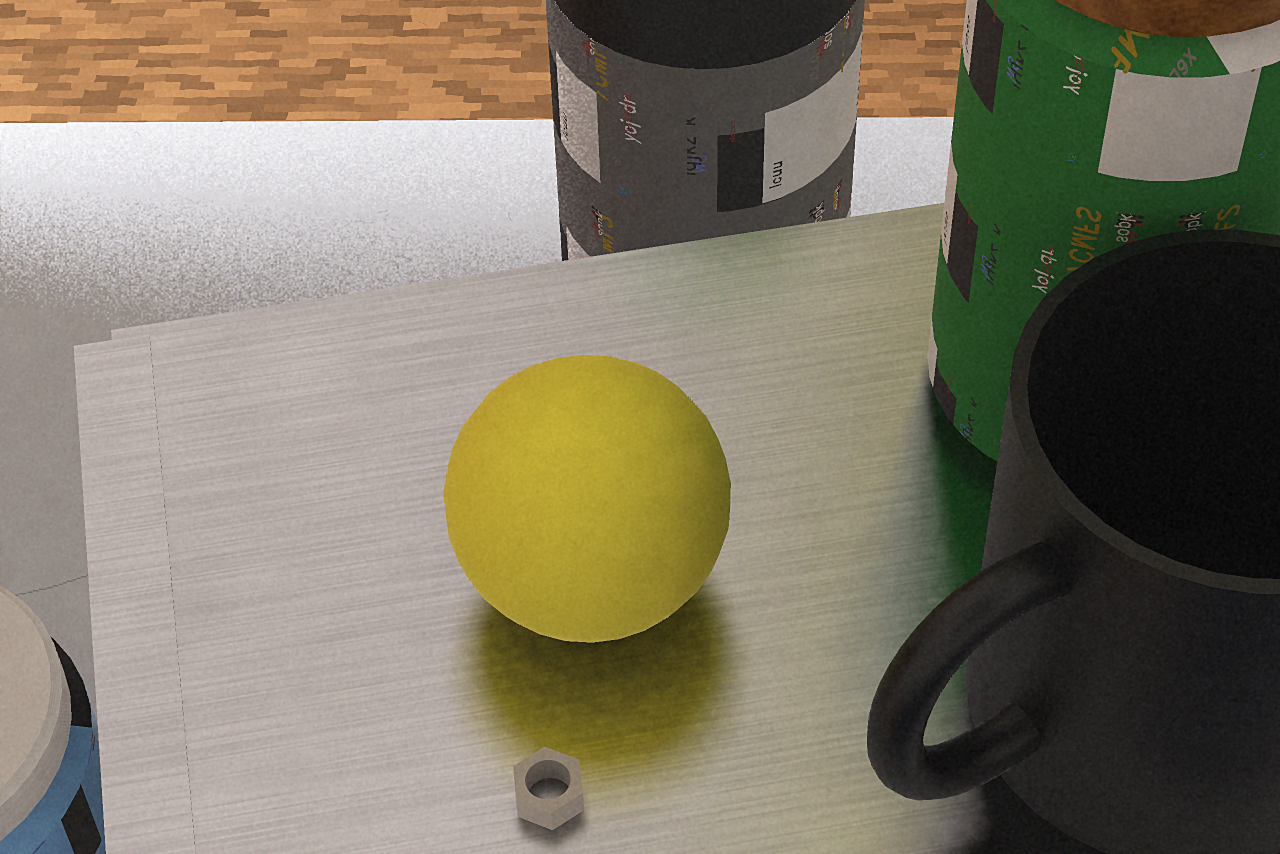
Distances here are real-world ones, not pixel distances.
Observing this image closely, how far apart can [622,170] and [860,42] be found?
0.245ft

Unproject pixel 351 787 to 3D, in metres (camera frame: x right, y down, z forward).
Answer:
(-0.056, 0.070, 0.486)

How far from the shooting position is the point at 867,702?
49.6 centimetres

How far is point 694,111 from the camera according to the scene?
0.664 metres

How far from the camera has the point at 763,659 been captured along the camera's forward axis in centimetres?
50.3

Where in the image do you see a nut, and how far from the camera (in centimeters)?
(545, 769), 48.4 centimeters

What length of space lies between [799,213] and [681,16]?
0.088 m

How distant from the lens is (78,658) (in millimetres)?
726

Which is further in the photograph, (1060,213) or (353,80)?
(353,80)

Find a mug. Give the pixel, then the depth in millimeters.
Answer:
[1114, 623], 421 millimeters

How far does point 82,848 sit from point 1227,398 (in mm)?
277

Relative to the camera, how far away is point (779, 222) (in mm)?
704

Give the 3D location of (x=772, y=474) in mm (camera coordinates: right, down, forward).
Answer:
(28, 10, 533)

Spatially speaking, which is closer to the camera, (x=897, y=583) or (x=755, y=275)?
(x=897, y=583)

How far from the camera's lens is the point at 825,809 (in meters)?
0.481

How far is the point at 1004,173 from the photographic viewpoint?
0.467 meters

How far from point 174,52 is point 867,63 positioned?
1.696ft

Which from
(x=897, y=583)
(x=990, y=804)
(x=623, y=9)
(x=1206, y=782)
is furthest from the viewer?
(x=623, y=9)

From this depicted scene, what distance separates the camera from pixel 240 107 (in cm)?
182.9
